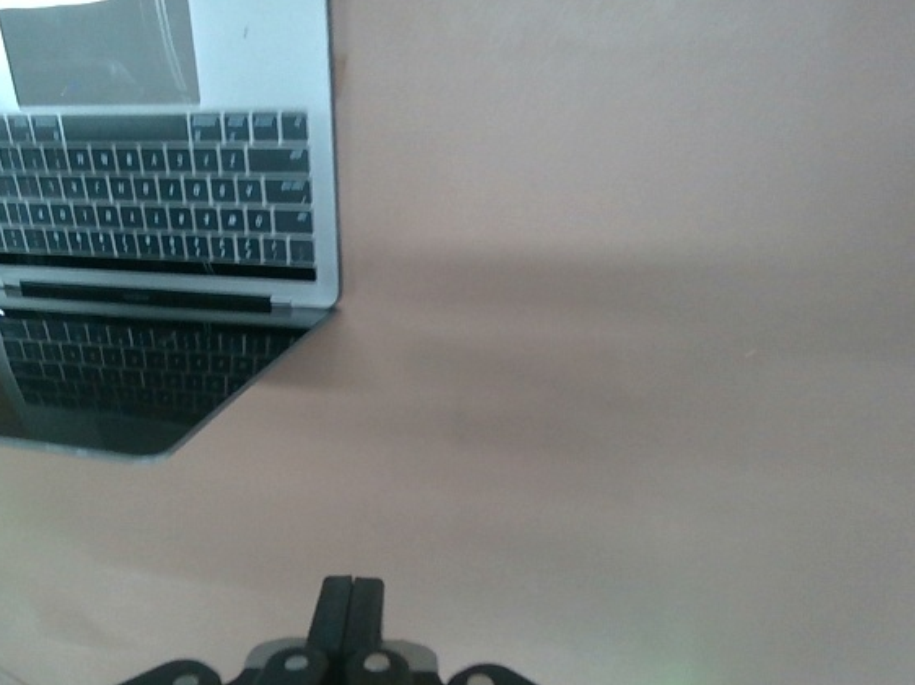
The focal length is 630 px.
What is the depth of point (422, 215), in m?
0.39
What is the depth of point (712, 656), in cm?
45.7
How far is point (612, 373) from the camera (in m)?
0.39
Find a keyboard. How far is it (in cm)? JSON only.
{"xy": [95, 191], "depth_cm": 42.6}
